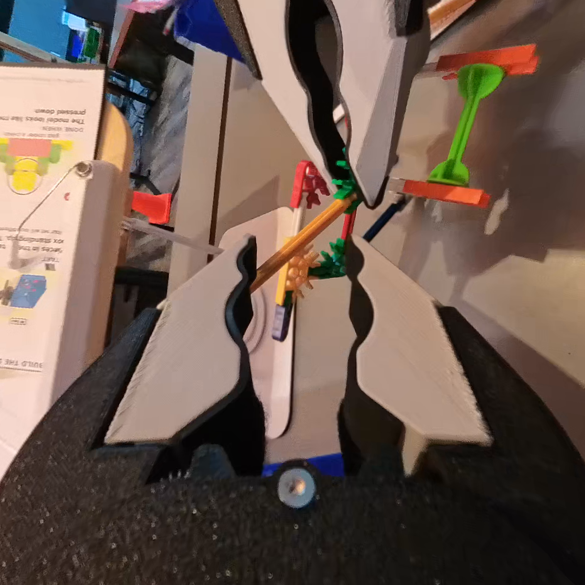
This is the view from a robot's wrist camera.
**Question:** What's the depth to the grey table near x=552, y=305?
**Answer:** 6.3 in

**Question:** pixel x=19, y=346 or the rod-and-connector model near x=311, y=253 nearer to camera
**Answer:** the rod-and-connector model near x=311, y=253

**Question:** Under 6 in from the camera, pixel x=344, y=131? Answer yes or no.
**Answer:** no

